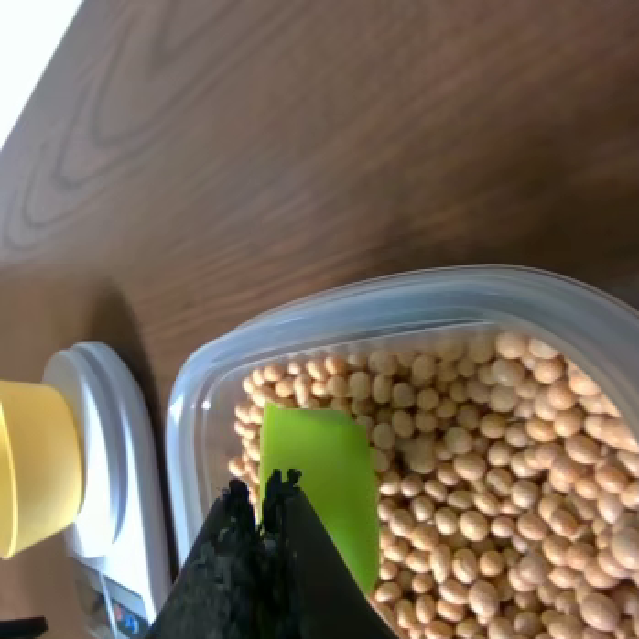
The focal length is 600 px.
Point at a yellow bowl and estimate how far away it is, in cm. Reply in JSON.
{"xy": [26, 431], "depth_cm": 36.1}
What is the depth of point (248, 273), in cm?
28.8
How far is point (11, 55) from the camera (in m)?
0.51
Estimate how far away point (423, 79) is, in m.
0.20
